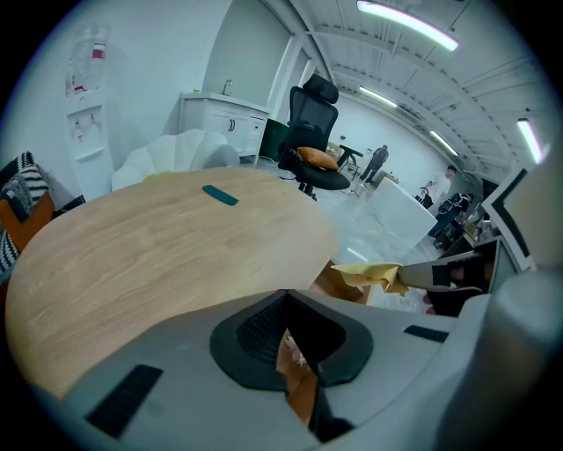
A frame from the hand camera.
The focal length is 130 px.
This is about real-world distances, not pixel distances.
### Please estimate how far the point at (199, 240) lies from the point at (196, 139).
105.2 centimeters.

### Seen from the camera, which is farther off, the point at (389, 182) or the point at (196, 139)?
The point at (389, 182).

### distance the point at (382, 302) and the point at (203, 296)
109.5 centimeters.

